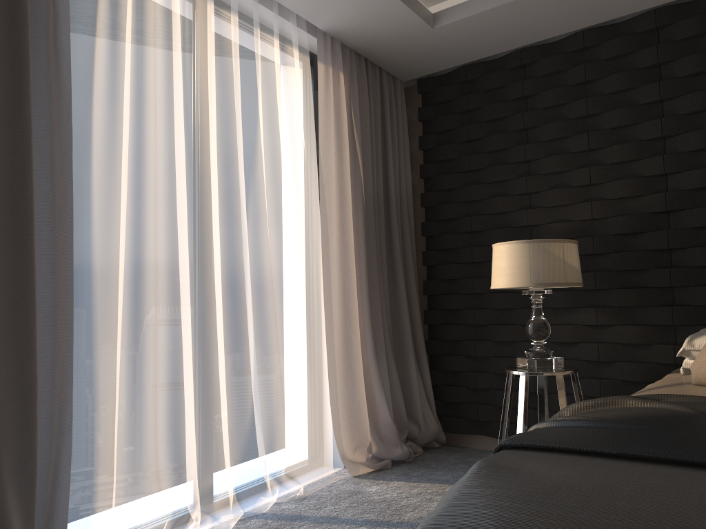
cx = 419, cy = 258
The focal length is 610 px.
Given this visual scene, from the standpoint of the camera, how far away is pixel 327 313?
3352mm

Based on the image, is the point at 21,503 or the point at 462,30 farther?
the point at 462,30

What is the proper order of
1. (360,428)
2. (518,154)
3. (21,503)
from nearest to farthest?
(21,503), (360,428), (518,154)

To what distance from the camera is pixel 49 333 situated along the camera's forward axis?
6.23ft

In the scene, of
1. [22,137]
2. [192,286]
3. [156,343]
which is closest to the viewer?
[22,137]

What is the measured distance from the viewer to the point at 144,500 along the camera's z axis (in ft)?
7.52

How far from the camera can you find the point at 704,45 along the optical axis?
3132 mm

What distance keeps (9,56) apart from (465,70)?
2.68 meters

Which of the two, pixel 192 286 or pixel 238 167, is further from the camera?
pixel 238 167

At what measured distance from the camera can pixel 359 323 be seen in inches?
140

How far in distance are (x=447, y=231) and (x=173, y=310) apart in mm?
2032

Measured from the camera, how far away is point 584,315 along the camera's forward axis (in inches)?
135

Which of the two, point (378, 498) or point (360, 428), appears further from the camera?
point (360, 428)

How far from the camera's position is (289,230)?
3.09 metres

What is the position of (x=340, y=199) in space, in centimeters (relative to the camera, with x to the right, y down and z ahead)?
(-46, -34, 350)

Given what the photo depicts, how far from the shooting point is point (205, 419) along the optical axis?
2.57 metres

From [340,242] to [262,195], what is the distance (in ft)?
2.17

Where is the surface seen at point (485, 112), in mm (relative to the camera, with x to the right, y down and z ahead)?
(422, -931, 3867)

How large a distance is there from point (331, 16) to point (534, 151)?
4.56ft

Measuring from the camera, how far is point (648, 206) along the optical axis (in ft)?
10.7

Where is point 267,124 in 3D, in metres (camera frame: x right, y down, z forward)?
(-0.77, -0.68, 3.05)

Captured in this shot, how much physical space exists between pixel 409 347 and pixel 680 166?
1876mm

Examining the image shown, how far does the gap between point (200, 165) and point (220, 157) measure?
0.65ft
